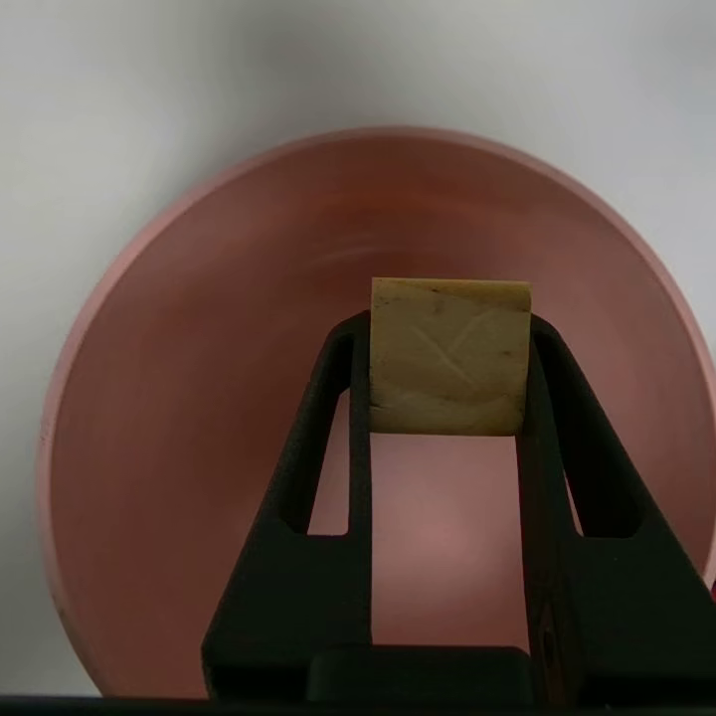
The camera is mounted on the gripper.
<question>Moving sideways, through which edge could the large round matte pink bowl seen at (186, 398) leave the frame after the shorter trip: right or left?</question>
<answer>left</answer>
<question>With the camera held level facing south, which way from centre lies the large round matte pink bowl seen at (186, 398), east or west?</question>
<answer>east</answer>
